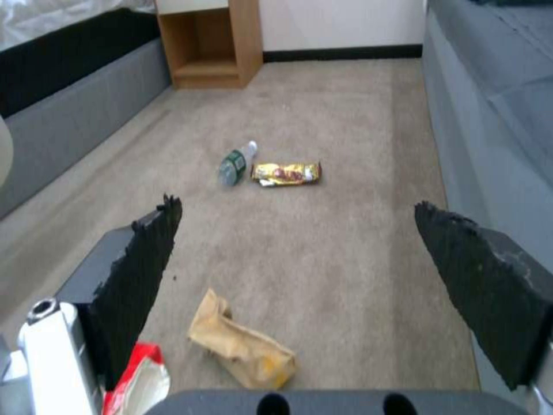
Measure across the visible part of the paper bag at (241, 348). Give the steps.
Physical size ≈ 17.5 cm
Edge pixels: (195, 313), (285, 382)
Size in pixels = √((285 - 195)² + (382 - 313)²) = 113 px
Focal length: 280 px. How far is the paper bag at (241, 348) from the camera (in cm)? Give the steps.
Distance = focal length × physical size / size in pixels = 280 × 17.5 / 113 = 43.4 cm
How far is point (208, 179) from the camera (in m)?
0.877
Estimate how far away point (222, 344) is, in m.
0.436
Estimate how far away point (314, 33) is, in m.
1.465
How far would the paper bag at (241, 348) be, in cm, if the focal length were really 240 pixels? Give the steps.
Distance = focal length × physical size / size in pixels = 240 × 17.5 / 113 = 37.2 cm
